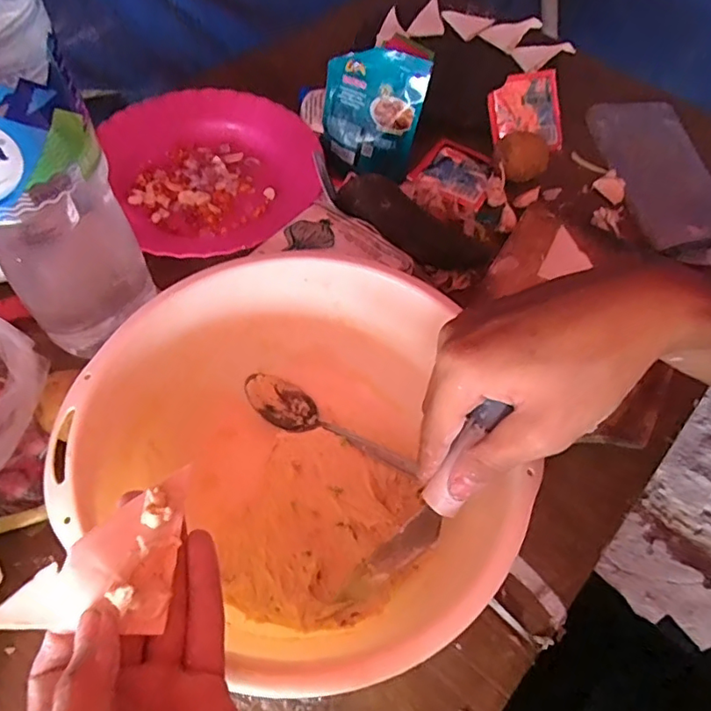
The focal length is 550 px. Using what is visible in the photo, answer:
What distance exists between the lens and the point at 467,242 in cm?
47.8

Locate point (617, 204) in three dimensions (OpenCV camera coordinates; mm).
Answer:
(262, -152, 551)

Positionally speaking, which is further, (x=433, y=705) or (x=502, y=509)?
(x=433, y=705)

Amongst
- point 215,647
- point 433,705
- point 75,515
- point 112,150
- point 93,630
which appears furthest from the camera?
point 112,150

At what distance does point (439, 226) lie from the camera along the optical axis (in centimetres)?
47.5

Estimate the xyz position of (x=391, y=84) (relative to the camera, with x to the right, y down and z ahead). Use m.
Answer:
(0.031, -0.236, 0.479)

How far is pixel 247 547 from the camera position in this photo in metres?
0.340

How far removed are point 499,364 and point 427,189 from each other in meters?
0.351

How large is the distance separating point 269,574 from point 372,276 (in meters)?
0.196

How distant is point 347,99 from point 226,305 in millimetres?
258

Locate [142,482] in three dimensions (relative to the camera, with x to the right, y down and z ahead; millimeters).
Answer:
(-131, 78, 339)

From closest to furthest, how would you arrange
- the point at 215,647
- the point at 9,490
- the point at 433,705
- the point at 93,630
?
the point at 93,630, the point at 215,647, the point at 433,705, the point at 9,490

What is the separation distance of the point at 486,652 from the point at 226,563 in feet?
0.552

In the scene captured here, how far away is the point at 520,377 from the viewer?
233mm

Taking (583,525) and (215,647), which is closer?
(215,647)

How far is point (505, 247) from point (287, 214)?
19.7 centimetres

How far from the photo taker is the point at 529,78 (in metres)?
0.571

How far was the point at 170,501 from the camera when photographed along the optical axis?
9.36 inches

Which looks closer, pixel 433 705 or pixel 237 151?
pixel 433 705

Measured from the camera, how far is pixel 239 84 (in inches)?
26.25

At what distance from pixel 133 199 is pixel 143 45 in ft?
1.293

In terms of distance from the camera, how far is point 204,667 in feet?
0.712

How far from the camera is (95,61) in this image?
736 mm
